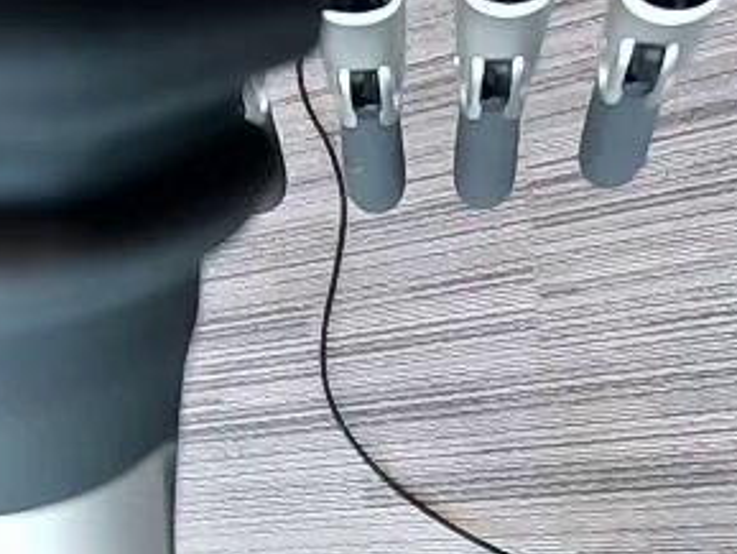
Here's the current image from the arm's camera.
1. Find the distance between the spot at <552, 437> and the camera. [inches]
Depth: 25.4 in.
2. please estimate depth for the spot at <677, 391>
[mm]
624 mm or so.
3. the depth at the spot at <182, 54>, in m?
Roughly 0.049 m.
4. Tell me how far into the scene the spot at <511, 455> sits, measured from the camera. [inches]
The camera is 25.7 in from the spot at <511, 455>.
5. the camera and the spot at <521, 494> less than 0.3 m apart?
no
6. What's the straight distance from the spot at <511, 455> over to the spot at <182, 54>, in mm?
They're about 638 mm apart.
